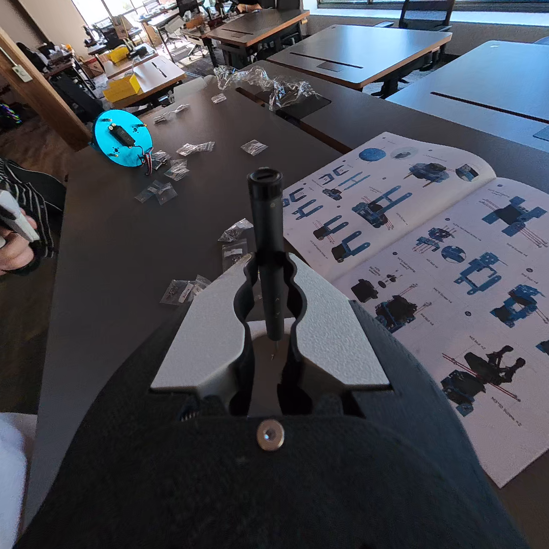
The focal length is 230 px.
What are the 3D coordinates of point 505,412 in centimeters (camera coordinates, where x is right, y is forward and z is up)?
(18.9, 18.9, -11.3)

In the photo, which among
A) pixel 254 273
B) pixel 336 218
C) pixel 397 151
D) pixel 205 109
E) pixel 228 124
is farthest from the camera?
pixel 205 109

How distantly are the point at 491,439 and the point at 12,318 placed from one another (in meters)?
3.127

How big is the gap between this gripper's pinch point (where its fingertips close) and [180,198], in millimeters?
406

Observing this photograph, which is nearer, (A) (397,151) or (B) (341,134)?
(A) (397,151)

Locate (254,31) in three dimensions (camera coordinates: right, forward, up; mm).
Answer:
(-211, 2381, 2514)

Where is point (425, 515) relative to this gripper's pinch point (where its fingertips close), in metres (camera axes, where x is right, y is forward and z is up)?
(0.028, -0.113, -0.055)

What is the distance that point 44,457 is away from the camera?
0.848 ft

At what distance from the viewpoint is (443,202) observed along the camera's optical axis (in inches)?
12.11

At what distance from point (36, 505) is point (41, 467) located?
0.108ft

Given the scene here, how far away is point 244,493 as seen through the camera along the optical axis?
4.2 centimetres

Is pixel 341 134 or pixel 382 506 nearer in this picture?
pixel 382 506

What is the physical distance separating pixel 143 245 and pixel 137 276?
0.073 m

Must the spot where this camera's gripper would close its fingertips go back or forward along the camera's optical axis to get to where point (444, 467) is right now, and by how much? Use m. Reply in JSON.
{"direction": "back", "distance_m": 0.105}

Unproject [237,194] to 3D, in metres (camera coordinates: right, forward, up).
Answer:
(-0.071, 0.440, 0.152)

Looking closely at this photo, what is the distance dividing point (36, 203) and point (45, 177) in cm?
34.4

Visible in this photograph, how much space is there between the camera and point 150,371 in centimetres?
6.7

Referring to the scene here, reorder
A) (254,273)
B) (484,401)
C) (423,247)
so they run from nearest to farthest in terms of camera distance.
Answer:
(254,273)
(484,401)
(423,247)

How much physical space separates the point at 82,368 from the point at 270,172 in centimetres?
36.9

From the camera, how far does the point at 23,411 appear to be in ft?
4.989

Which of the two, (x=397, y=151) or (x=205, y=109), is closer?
(x=397, y=151)

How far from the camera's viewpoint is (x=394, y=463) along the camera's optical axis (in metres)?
0.046

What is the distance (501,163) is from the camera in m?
0.327

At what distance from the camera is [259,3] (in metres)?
3.401

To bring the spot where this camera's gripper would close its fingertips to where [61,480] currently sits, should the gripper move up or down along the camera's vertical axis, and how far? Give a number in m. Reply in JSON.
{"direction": "down", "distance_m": 0.055}

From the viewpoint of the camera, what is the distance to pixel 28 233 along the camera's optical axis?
0.270 metres

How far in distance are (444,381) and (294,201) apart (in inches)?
12.19
